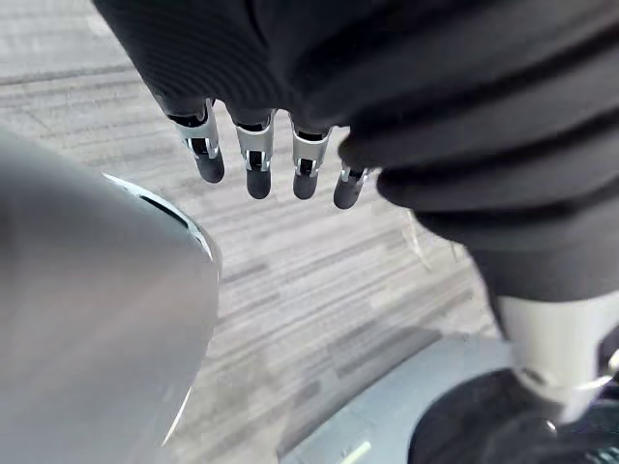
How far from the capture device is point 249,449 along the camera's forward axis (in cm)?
53.5

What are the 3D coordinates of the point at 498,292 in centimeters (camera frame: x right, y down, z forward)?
(7.4, 2.1, 12.0)

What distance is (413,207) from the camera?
0.10m

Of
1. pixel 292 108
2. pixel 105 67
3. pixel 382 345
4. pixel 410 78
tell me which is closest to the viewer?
pixel 410 78

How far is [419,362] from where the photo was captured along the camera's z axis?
2.317ft

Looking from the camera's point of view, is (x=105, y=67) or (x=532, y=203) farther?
(x=105, y=67)

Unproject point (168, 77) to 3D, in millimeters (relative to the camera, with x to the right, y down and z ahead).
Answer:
(-42, -46, 82)

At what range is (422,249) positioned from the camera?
0.76 metres

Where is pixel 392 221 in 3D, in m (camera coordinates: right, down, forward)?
(0.185, -0.048, 0.737)

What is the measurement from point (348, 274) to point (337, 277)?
0.03 m

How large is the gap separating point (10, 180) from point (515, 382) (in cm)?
24.3

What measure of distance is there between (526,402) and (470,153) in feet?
0.57

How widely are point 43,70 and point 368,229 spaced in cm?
67.3

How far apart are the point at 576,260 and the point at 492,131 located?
0.06m

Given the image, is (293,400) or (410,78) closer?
(410,78)

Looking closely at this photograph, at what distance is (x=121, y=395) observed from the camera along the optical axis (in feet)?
0.40

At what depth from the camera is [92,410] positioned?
0.11 m

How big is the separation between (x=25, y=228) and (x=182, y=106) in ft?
0.20

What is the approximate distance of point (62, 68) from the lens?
19.12 inches

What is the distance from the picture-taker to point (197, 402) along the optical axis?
0.52 m

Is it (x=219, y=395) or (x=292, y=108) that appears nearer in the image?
(x=292, y=108)

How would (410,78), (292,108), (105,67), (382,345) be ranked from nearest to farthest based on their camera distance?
(410,78) → (292,108) → (105,67) → (382,345)

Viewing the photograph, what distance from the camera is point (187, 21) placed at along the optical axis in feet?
0.20
